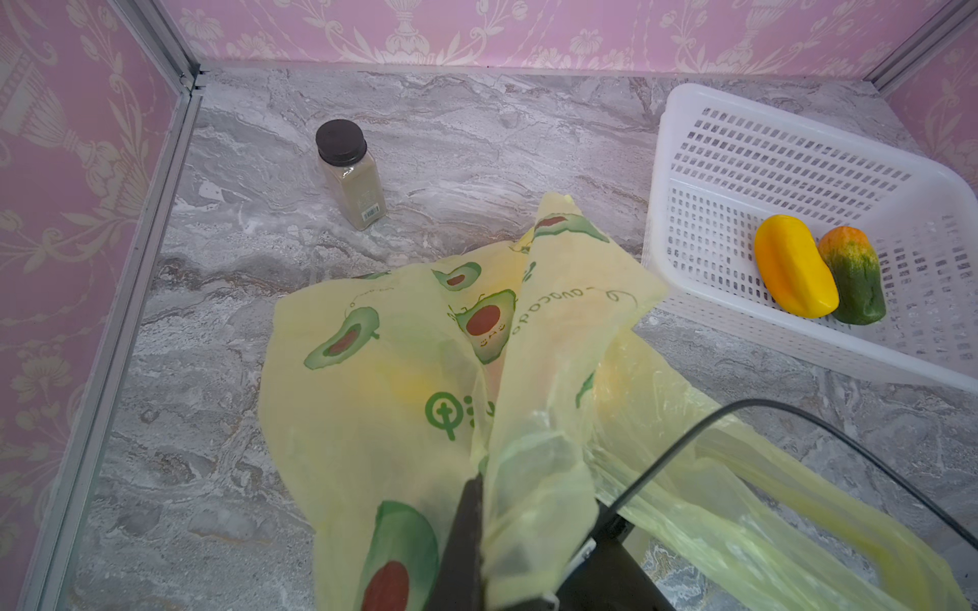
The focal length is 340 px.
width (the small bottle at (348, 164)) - 47 mm.
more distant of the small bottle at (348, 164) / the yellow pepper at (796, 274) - The yellow pepper.
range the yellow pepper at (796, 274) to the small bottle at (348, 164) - 491 mm.
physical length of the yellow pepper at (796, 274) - 121 mm.
